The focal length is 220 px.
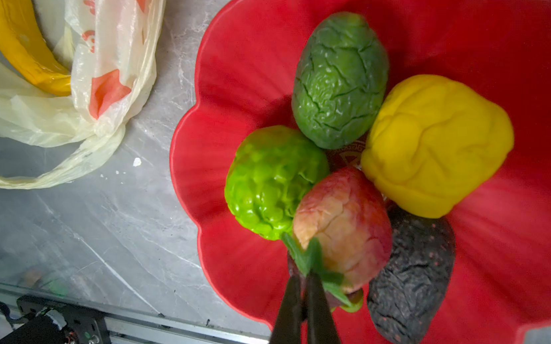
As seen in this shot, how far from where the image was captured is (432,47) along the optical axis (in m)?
0.112

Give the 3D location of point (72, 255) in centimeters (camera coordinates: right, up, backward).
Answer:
(-28.7, -11.0, -36.5)

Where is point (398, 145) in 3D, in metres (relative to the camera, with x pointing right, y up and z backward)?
(0.062, 0.012, -0.104)

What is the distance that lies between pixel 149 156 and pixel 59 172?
0.085m

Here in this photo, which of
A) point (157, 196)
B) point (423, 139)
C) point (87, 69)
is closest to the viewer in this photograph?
point (423, 139)

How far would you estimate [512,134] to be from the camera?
0.280ft

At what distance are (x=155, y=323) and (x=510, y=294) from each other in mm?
384

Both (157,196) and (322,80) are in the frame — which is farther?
(157,196)

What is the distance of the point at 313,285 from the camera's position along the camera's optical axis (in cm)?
8.8

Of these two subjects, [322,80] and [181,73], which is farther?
[181,73]

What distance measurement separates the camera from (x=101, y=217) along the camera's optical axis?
0.316 m

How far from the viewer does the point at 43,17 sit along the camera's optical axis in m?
0.260

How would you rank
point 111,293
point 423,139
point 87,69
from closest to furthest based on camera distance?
point 423,139, point 87,69, point 111,293

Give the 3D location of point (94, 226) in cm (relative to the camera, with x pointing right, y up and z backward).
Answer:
(-23.2, -6.5, -32.6)

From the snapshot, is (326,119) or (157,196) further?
(157,196)

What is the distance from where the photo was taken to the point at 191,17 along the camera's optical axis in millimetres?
194

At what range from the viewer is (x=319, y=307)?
0.080 m

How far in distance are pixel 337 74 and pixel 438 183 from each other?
0.068 m

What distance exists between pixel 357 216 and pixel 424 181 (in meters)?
0.035

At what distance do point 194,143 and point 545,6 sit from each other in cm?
19.7

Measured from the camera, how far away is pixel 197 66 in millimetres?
145

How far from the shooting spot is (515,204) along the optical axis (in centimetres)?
11.6

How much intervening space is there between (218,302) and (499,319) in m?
0.252
